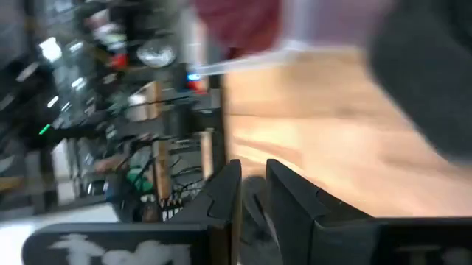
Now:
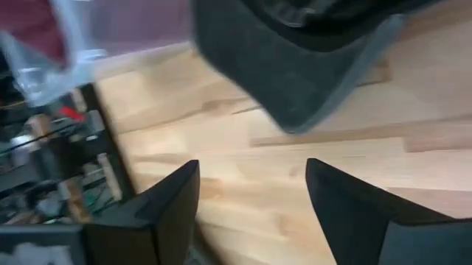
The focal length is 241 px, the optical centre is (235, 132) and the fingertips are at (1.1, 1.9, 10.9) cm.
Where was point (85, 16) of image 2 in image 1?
[309, 10]
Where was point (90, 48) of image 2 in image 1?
[301, 38]
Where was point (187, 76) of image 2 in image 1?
[328, 79]
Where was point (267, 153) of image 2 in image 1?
[399, 174]
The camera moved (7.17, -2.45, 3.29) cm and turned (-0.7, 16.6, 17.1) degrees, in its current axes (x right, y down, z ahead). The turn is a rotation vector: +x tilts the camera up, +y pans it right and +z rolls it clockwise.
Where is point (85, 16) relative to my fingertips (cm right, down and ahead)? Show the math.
In image 1: (309, 10)
Lens distortion: small
With the camera's turn undone = (309, 10) rotated by (0.7, -16.6, -17.1) degrees = (200, 3)
Shift in x = 200 - 85 = 115 px
Pixels from centre = 200 - 235 = -35 px
Depth = (focal length × move right - pixels from centre × move ahead) / shift = (241 × 7.17 - (-35) × 3.29) / 115 = (1727.97 - (-115.15)) / 115 = 1843.12 / 115 = 16.0 cm
Right of the camera ≈ -10.1 cm
Down from the camera ≈ -7.8 cm
Offset = (right, down, depth) - fingertips = (-10.1, -7.8, 16.0) - (1.1, 1.9, 10.9) = (-11.2, -9.7, 5.1) cm
Between the fingers? no
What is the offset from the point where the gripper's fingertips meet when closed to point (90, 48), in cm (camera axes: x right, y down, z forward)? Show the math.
In image 1: (301, 38)
Lens distortion: small
With the camera's turn undone = (301, 38) rotated by (0.7, -16.6, -17.1) degrees = (201, 32)
Shift in x = 201 - 90 = 111 px
Pixels from centre = 201 - 235 = -34 px
Depth = (focal length × move right - pixels from centre × move ahead) / shift = (241 × 7.17 - (-34) × 3.29) / 111 = (1727.97 - (-111.86)) / 111 = 1839.83 / 111 = 16.6 cm
Right of the camera ≈ -10.2 cm
Down from the camera ≈ -5.9 cm
Offset = (right, down, depth) - fingertips = (-10.2, -5.9, 16.6) - (1.1, 1.9, 10.9) = (-11.3, -7.8, 5.7) cm
Between the fingers? no
